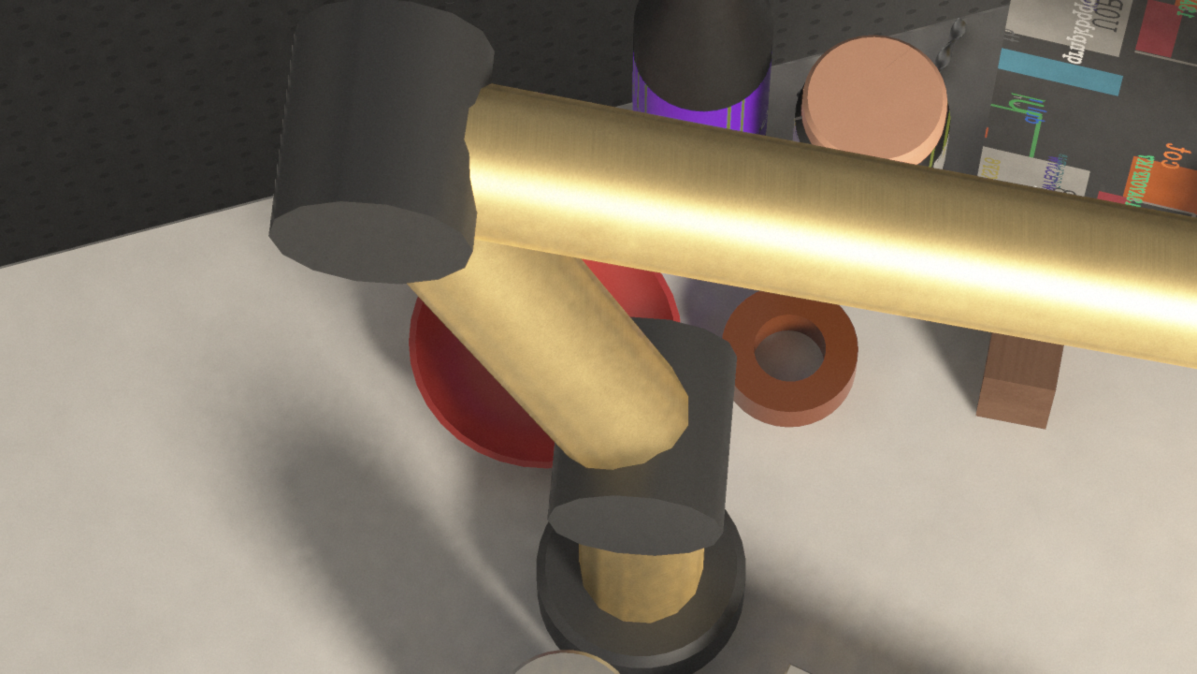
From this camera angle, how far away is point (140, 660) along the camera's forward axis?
1.853 m

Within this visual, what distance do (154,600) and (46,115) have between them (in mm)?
632

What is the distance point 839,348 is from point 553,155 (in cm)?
47.1

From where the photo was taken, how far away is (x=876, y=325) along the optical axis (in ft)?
6.268

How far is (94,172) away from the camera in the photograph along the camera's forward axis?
99.24 inches

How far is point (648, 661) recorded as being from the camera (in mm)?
1817

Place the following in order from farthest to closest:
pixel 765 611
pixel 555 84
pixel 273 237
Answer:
pixel 555 84
pixel 765 611
pixel 273 237

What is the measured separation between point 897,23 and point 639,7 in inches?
33.59

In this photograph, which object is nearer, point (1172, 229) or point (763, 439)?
point (1172, 229)

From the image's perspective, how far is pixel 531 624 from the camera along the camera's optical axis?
1858 millimetres

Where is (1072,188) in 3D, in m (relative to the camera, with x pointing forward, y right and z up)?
(1.871, 0.208, 0.065)

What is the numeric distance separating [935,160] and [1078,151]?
73 mm

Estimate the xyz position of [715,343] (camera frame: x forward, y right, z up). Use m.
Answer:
(1.680, 0.046, -0.002)

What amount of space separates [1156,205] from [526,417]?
0.960 feet

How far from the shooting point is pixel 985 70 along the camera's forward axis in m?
1.957

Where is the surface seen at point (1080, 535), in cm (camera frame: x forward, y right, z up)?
(187.3, 21.2, -8.7)

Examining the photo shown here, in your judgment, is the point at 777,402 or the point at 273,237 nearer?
the point at 273,237

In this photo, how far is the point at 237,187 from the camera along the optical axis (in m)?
2.595

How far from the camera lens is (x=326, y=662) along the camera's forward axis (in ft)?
6.078

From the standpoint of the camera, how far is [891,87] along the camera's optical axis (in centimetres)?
179.3

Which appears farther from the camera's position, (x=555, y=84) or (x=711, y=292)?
(x=555, y=84)

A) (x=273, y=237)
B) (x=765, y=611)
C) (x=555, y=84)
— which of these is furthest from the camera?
(x=555, y=84)
